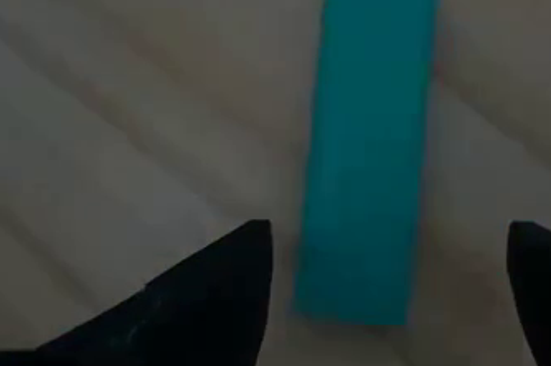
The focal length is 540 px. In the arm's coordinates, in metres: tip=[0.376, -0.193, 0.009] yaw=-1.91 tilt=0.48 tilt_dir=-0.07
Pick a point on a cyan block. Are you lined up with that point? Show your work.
Cyan block: at (370, 144)
Spot straight below the gripper: (396, 238)
Offset right in the image ≈ -0.006 m
Offset up in the image ≈ 0.021 m
Image right, in the arm's axes = (cos(yaw), sin(yaw)) = (cos(-1.91), sin(-1.91)) = (-0.333, -0.943)
Image up, in the arm's axes = (-sin(yaw), cos(yaw)) = (0.943, -0.333)
Move = offset right × image right + offset up × image up = -0.006 × (-0.333, -0.943) + 0.021 × (0.943, -0.333) = (0.022, -0.001) m
Target = tip + move = (0.376, -0.193) + (0.022, -0.001) = (0.398, -0.194) m
Length of the move = √(0.022² + (-0.001)²) = 0.022 m
Lined up (within 0.02 m)? 0.022 ≥ 0.02, so no
